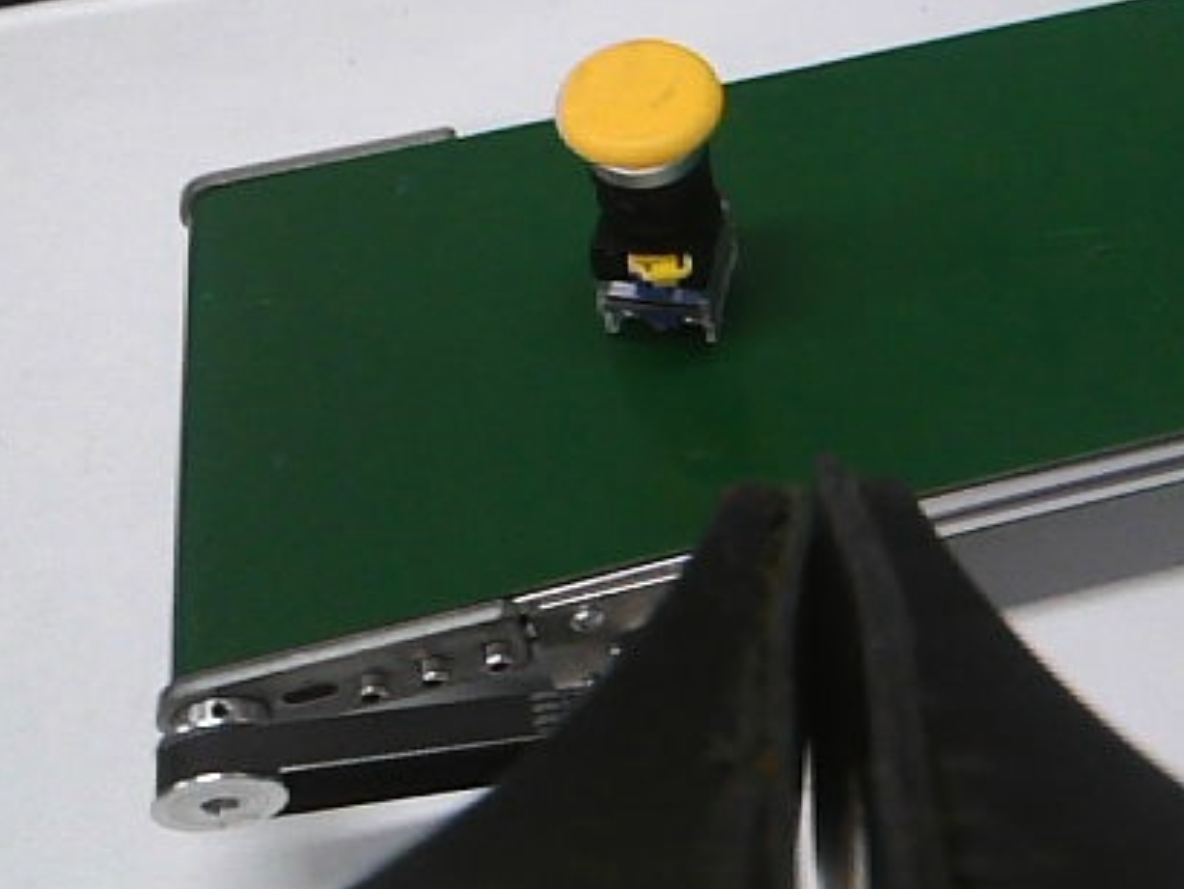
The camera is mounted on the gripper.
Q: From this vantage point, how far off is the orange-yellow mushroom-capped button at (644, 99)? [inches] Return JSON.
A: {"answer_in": 12.0}
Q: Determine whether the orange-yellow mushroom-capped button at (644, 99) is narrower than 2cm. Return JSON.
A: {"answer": false}
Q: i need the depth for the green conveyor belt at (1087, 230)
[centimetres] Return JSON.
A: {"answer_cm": 38.5}
